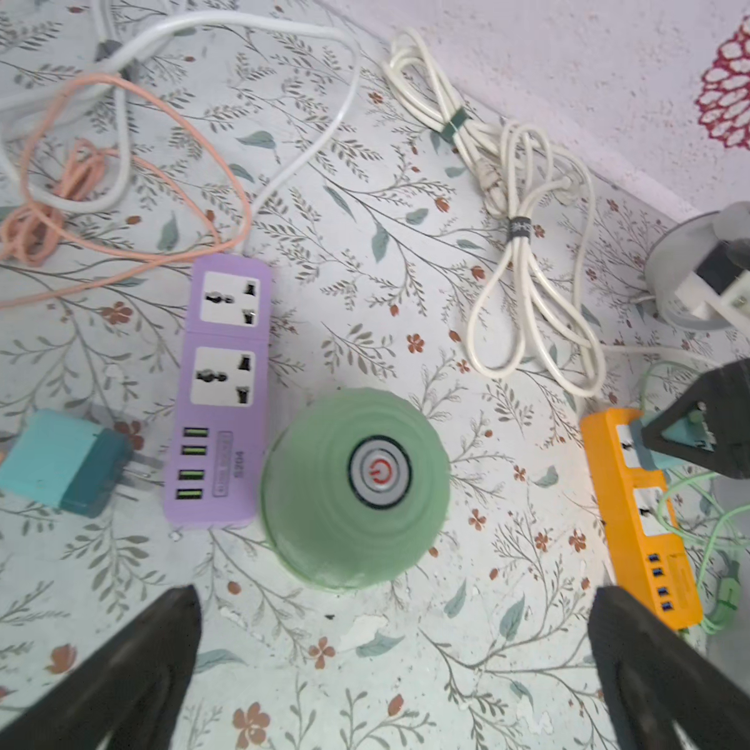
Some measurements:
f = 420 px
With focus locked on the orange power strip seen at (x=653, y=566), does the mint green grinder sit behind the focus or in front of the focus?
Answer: in front of the focus
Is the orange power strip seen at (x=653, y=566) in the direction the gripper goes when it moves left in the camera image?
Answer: no
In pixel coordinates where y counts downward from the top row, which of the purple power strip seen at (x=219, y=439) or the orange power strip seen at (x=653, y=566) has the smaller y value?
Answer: the purple power strip
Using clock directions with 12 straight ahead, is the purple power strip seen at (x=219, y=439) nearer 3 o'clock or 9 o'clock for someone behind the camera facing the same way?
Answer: 9 o'clock
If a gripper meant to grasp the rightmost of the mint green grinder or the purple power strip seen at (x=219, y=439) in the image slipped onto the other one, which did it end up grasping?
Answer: the purple power strip
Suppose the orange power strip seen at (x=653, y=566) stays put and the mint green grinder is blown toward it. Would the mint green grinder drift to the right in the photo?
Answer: yes
